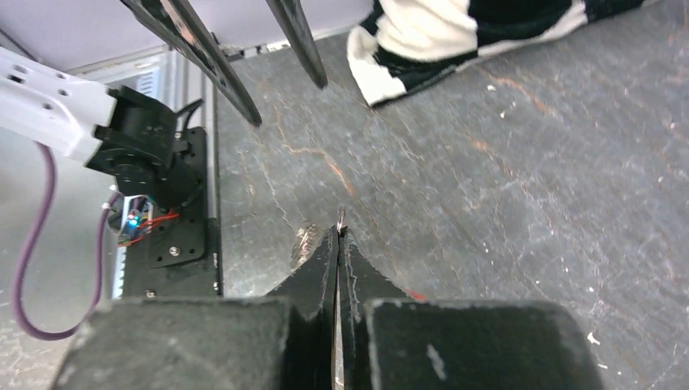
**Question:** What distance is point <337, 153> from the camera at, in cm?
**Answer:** 45.4

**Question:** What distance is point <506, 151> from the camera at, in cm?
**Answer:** 42.1

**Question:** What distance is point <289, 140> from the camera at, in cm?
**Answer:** 47.4

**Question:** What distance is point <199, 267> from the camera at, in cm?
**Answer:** 40.5

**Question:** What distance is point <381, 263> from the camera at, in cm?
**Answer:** 38.0

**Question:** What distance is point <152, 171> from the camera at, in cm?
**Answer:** 35.2

